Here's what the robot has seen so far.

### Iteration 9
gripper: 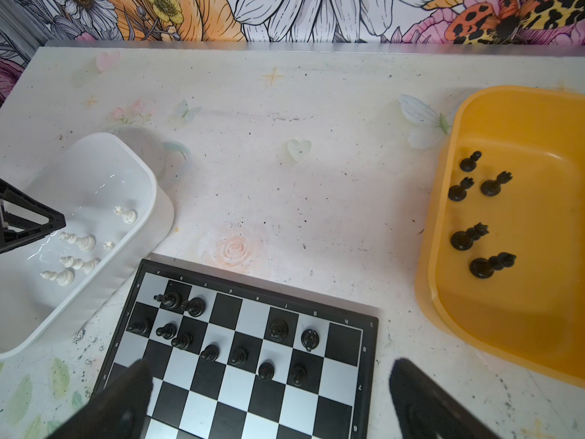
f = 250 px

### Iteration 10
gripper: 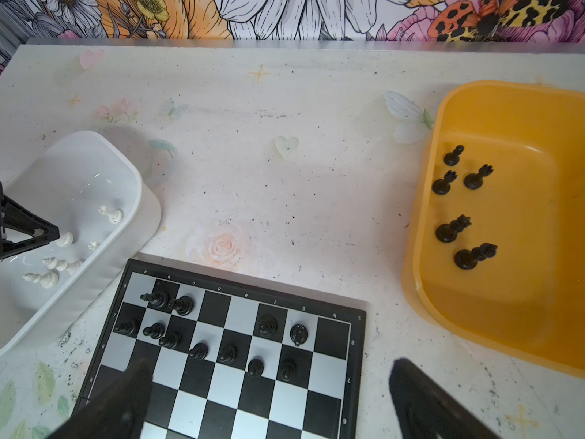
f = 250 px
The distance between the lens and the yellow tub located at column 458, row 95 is 11 inches.
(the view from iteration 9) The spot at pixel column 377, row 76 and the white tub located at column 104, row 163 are 16 inches apart.
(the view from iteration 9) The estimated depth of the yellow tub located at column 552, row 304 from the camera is 10 inches.
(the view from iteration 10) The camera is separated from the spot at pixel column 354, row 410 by 9 inches.
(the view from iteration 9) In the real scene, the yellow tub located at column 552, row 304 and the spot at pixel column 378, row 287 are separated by 6 inches, point to point.
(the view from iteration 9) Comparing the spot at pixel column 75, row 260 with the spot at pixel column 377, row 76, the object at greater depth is the spot at pixel column 377, row 76.
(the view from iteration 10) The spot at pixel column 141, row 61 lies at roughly 17 inches from the camera.
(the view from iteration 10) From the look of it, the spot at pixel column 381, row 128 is 14 inches from the camera.
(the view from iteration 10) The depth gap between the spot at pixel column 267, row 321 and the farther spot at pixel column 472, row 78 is 5 inches.
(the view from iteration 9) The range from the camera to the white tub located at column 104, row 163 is 13 inches.
